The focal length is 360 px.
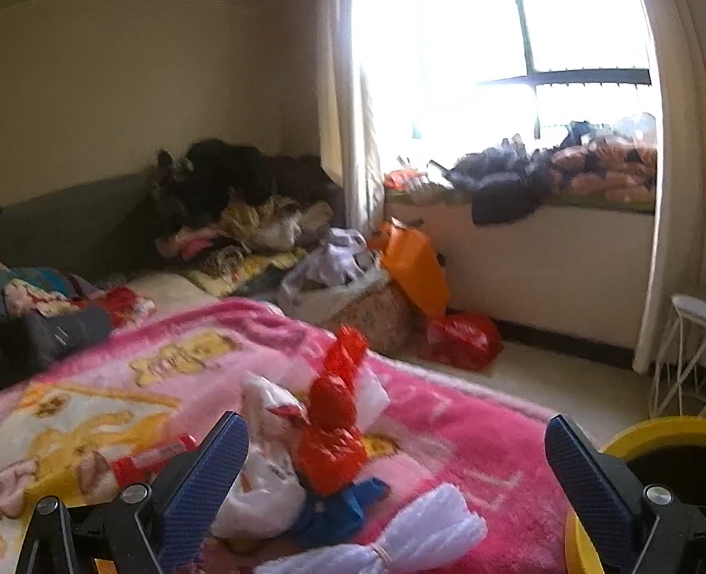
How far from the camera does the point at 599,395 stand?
1.05 meters

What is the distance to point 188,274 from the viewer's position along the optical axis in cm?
161.7

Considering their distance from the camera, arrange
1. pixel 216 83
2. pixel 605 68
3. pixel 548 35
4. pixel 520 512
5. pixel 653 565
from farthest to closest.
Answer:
pixel 216 83 → pixel 548 35 → pixel 605 68 → pixel 520 512 → pixel 653 565

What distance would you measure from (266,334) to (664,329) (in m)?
1.17

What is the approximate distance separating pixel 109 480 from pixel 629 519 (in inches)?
15.61

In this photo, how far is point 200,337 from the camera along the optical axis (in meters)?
0.68

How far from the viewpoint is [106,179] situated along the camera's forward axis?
70.82 inches

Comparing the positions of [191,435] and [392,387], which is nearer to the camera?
[191,435]

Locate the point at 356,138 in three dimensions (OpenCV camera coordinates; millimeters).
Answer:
(1, -775, 1793)

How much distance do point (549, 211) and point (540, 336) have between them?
0.56 metres

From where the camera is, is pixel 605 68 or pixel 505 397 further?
pixel 605 68

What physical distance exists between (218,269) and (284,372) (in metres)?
1.31

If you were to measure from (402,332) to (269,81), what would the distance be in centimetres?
221.8

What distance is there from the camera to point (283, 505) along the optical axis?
0.20m

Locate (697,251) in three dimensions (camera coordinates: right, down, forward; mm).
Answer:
(1130, -152, 795)

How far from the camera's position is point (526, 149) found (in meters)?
1.43

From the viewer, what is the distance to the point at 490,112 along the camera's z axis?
2039 millimetres

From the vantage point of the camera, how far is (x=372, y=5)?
1688 mm

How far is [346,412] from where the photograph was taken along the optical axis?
24.8 cm

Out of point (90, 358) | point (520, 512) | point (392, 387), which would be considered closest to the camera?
point (520, 512)

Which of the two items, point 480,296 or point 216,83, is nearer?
point 480,296

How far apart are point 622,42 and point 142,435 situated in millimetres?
2521

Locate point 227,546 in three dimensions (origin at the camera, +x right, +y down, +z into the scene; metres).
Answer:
(-0.104, 0.193, 0.214)
